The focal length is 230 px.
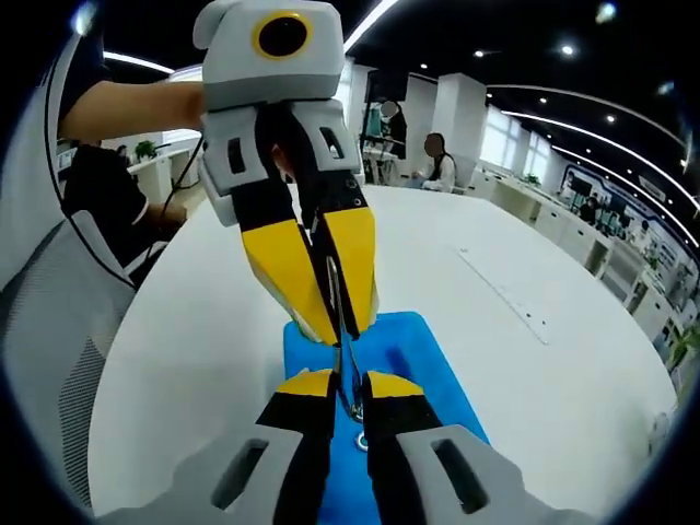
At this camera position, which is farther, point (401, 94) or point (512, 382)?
point (401, 94)

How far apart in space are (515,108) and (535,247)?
5.48 meters

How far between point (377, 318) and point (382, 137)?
6.210 ft

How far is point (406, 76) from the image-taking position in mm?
1302

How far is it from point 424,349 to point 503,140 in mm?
5945

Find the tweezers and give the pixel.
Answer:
[348, 377]

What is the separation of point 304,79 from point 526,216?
330.5cm

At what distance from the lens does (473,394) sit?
18.7 centimetres

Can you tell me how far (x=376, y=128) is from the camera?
1.66 meters

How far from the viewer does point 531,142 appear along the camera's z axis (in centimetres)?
398.6

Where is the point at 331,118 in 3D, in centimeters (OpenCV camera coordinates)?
(-1.1, -8.3, 11.0)

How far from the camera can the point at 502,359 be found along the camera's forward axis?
0.22 meters

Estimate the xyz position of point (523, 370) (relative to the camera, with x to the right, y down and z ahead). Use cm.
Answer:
(21.1, 12.7, 20.7)

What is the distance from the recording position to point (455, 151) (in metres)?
3.46

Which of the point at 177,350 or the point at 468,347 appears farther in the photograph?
the point at 468,347

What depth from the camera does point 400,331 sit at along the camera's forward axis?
0.21 m

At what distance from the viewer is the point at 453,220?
24.20 inches

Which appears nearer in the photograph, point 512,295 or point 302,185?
point 302,185
